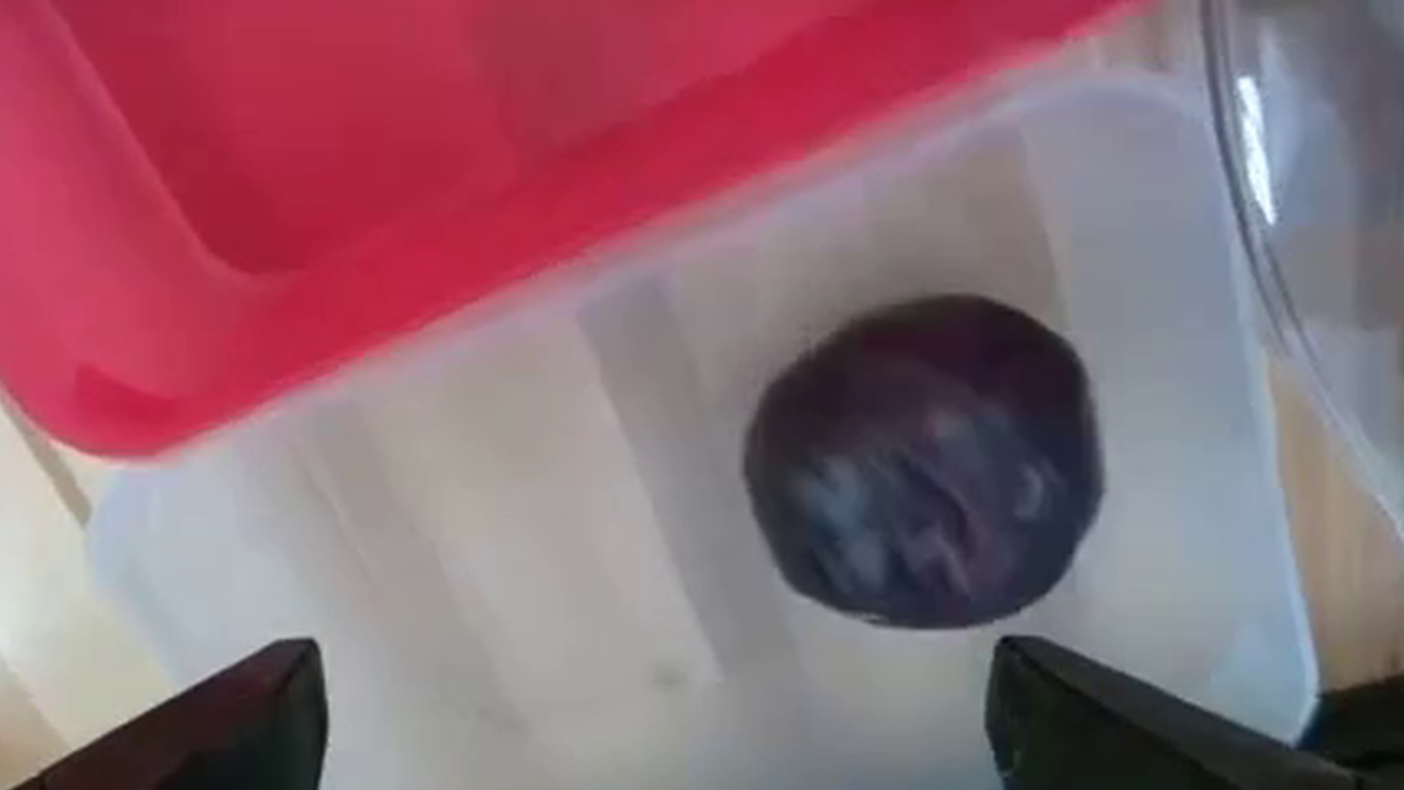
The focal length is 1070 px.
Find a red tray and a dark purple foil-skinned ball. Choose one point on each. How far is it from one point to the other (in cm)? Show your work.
Red tray: pixel (224, 136), depth: about 21.3 cm
Dark purple foil-skinned ball: pixel (923, 447), depth: about 18.8 cm
Offset in the image plane: about 14.6 cm
Depth offset = 21.3 - 18.8 = 2.5 cm
Total distance = sqrt(offset in the image plane^2 + depth offset^2) = sqrt(14.6^2 + 2.5^2) = 14.8 cm
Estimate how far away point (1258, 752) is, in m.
0.079
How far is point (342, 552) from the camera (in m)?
0.258
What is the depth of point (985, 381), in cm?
18.8
